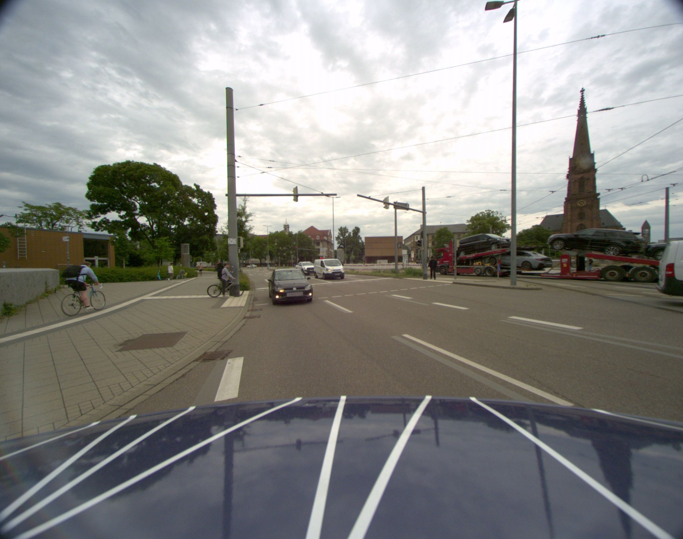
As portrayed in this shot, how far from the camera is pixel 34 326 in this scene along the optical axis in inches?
275

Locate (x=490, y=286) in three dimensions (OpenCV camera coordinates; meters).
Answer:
(8.21, 0.92, 13.75)

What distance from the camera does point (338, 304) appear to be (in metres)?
10.4

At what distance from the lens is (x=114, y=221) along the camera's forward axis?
46.1m

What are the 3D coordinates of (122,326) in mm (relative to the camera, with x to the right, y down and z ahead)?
(-6181, 1614, 7172)

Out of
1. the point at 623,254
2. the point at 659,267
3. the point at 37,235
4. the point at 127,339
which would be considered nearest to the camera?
the point at 127,339

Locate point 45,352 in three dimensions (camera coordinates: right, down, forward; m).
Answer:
(-5.85, 1.65, 5.05)

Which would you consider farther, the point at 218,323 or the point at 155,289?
the point at 155,289

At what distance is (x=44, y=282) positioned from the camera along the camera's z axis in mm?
12926

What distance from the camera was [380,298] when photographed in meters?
11.8

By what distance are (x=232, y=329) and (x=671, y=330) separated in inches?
401

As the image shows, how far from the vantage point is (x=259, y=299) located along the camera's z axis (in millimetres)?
12942

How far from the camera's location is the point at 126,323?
24.5 ft

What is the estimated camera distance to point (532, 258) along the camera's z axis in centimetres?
1933

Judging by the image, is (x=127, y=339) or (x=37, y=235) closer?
(x=127, y=339)

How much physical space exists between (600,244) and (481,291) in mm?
10364

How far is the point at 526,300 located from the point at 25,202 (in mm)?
90655

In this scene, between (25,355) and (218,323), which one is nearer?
(25,355)

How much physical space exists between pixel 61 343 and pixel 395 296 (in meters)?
11.0

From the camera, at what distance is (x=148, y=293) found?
1466cm

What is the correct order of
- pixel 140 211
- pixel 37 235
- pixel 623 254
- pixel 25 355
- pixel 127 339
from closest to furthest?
pixel 25 355 → pixel 127 339 → pixel 623 254 → pixel 37 235 → pixel 140 211

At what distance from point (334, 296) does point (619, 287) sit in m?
14.9

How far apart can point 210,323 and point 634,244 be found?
22.5m
